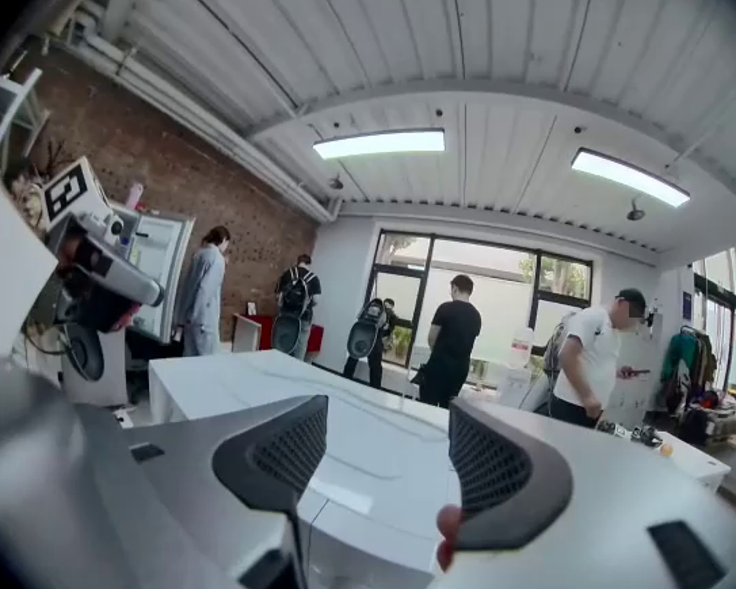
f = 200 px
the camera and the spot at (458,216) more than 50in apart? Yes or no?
Yes.

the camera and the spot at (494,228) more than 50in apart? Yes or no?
Yes.

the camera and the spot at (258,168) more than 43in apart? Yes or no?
Yes.

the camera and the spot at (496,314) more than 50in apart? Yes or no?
Yes.

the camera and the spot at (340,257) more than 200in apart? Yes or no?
No.

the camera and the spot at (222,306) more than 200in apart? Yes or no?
No.

